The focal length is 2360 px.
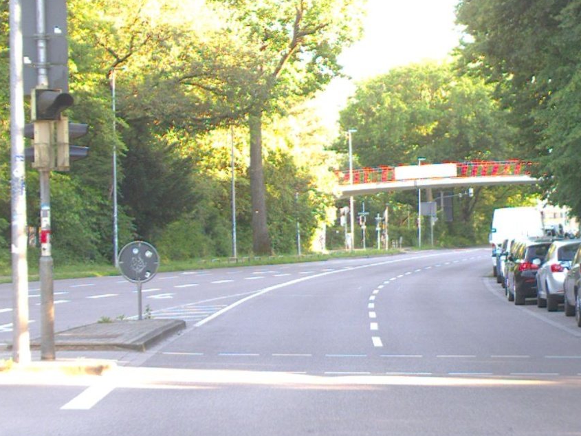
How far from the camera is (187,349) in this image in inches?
1168

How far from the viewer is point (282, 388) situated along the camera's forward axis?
2271 cm

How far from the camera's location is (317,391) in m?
22.0

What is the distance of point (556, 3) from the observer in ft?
177

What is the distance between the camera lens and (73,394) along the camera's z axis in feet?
70.9

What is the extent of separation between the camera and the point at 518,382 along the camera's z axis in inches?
927
